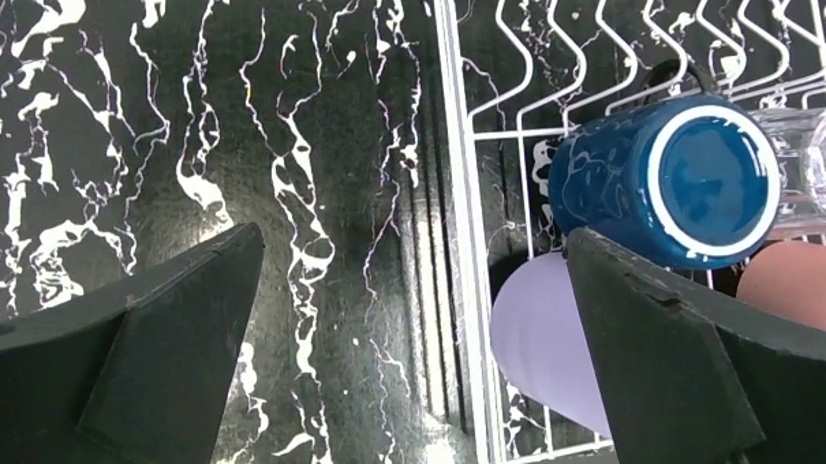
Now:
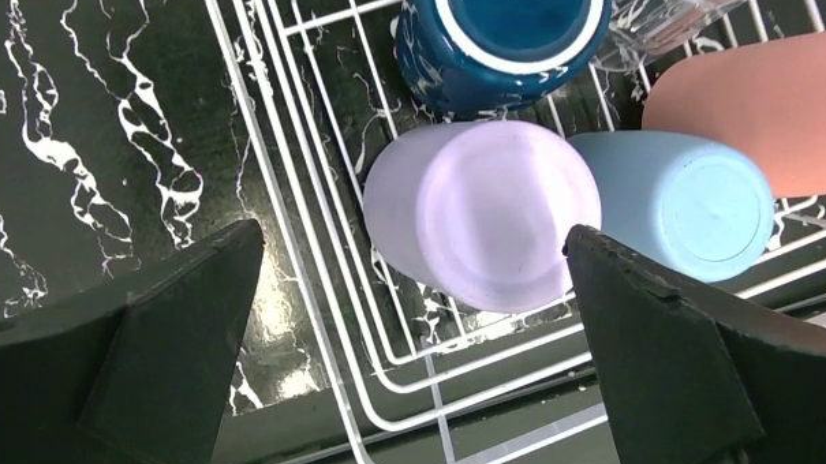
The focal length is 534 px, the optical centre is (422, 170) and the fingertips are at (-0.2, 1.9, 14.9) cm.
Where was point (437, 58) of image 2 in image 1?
[632, 221]
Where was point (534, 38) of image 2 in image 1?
[717, 225]
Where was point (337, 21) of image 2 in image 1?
[501, 138]
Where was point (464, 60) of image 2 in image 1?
[660, 231]
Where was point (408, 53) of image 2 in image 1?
[577, 194]
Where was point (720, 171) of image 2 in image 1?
out of view
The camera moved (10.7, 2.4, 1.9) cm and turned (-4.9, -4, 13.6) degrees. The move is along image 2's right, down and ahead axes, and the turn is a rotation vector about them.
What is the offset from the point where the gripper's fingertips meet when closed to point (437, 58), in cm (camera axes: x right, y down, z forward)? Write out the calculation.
In image 1: (632, 221)
Lens distortion: small
With the camera's turn undone = (632, 221) rotated by (4.9, 4, -13.6) degrees = (677, 120)
Shift in x = 677 - 437 = 240 px
Pixels from centre = 677 - 422 = 255 px
Depth = (focal length * move right - pixels from centre * move ahead) / shift = (534 * 10.7 - 255 * 1.9) / 240 = (5713.8 - 484.5) / 240 = 5229.3 / 240 = 21.8 cm
Right of the camera = (x - centre x) * depth / focal length = (437 - 422) * 21.8 / 534 = 0.6 cm
Down from the camera = (y - centre y) * depth / focal length = (58 - 170) * 21.8 / 534 = -4.6 cm
From the fingertips = (right, down, depth) - fingertips = (0.6, -4.6, 21.8) - (-0.2, 1.9, 14.9) = (0.8, -6.5, 6.9) cm
Between the fingers? no
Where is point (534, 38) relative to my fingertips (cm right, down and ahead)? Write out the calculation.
In image 1: (717, 225)
Lens distortion: small
With the camera's turn undone = (717, 225) rotated by (4.9, 4, -13.6) degrees = (767, 103)
Shift in x = 767 - 534 = 233 px
Pixels from centre = 767 - 422 = 345 px
Depth = (focal length * move right - pixels from centre * move ahead) / shift = (534 * 10.7 - 345 * 1.9) / 233 = (5713.8 - 655.5) / 233 = 5058.3 / 233 = 21.7 cm
Right of the camera = (x - centre x) * depth / focal length = (534 - 422) * 21.7 / 534 = 4.6 cm
Down from the camera = (y - centre y) * depth / focal length = (38 - 170) * 21.7 / 534 = -5.4 cm
From the fingertips = (right, down, depth) - fingertips = (4.6, -5.4, 21.7) - (-0.2, 1.9, 14.9) = (4.8, -7.3, 6.8) cm
Between the fingers? no
